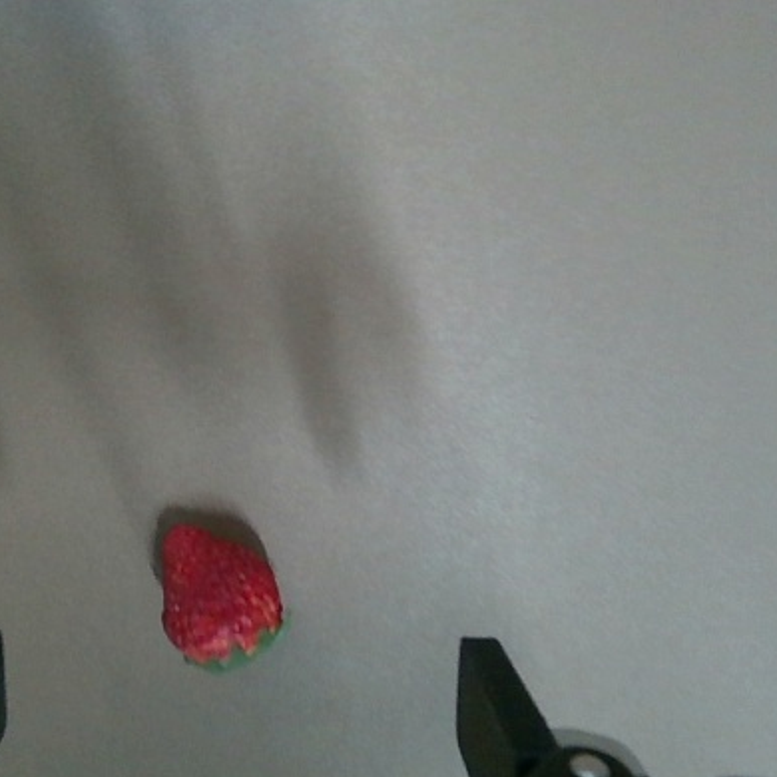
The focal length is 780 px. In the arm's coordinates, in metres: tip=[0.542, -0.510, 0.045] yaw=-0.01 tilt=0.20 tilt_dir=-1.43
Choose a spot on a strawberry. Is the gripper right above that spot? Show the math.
Strawberry: pixel (224, 610)
Where the gripper would land: (235, 602)
Gap right in the picture ≈ -0.003 m
Gap up in the picture ≈ -0.001 m
Picture right, in the arm's axes = (cos(yaw), sin(yaw)) = (cos(-0.01), sin(-0.01)) = (1.000, -0.010)
Picture up, in the arm's axes = (-sin(yaw), cos(yaw)) = (0.010, 1.000)
Move = gap right * picture right + gap up * picture up = -0.003 * (1.000, -0.010) + (-0.001) * (0.010, 1.000) = (-0.003, -0.001) m
New position = tip + move = (0.542, -0.510) + (-0.003, -0.001) = (0.539, -0.511) m
Distance to move = sqrt((-0.003)^2 + (-0.001)^2) = 0.003 m
Lined up (within 0.02 m)? 0.003 < 0.02, so yes
